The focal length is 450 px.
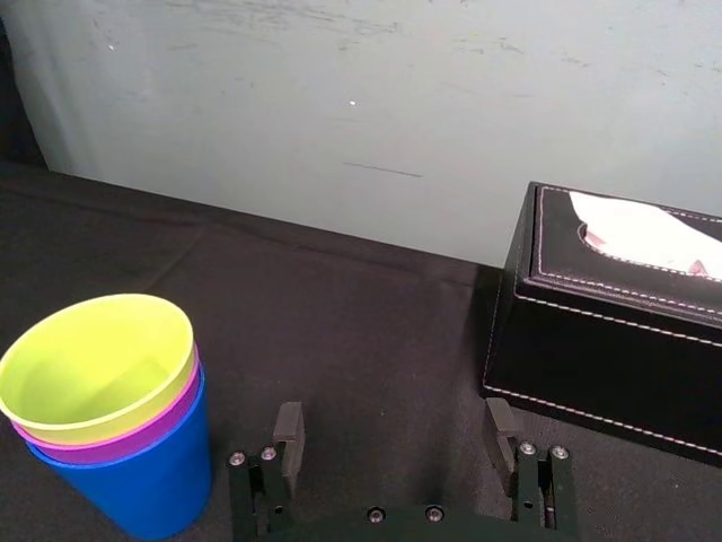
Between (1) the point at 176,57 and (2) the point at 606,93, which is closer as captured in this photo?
(2) the point at 606,93

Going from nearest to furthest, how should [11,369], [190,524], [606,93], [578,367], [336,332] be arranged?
[11,369] < [190,524] < [578,367] < [336,332] < [606,93]

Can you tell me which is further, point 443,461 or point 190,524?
point 443,461

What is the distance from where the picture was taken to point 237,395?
0.274 metres

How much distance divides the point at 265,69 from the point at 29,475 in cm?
56.6

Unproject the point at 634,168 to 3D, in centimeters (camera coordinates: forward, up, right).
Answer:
(55.0, 13.6, 33.6)

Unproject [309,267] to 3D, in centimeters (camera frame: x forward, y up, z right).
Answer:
(38.1, 1.0, -4.8)

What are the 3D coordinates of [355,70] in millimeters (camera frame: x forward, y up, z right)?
(589, 276, -12)

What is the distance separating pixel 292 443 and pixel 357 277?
0.740 ft

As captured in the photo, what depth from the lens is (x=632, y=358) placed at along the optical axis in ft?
0.751

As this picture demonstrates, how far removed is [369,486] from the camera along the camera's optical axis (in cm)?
23.4

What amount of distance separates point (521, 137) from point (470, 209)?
4.85 inches

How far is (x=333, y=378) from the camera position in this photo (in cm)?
28.9

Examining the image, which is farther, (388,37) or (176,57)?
(176,57)

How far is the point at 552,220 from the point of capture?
273 millimetres

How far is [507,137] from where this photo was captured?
1.887 feet

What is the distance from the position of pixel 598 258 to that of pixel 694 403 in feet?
0.297

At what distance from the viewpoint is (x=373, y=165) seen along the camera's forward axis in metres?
0.659

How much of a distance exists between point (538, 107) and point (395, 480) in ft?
1.587

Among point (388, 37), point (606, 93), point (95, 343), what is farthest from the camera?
point (388, 37)

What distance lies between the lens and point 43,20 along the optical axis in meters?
0.698

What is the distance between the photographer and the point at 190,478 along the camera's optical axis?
0.624 feet

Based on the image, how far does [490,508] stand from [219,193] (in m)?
0.699
